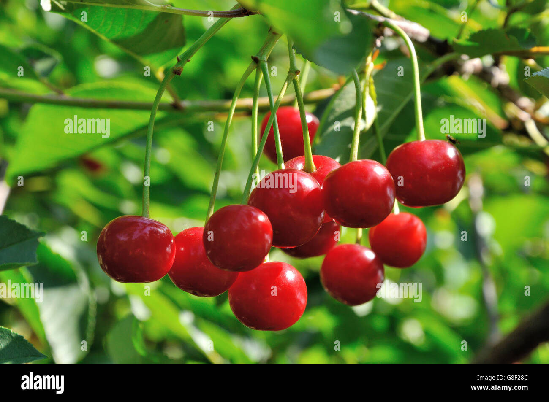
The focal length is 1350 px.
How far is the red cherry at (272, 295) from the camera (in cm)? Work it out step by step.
Endpoints: (227, 295), (307, 295)
Real size ≈ 2.1 cm
Apparent size = 307 − 227 = 80 px
Depth = focal length × real size ÷ apparent size = 1350 × 2.1 ÷ 80 = 35.4 cm
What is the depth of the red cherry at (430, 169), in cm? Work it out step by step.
Endpoints: (386, 168), (465, 168)
Real size ≈ 2.0 cm
Apparent size = 465 − 386 = 79 px
Depth = focal length × real size ÷ apparent size = 1350 × 2.0 ÷ 79 = 34.2 cm
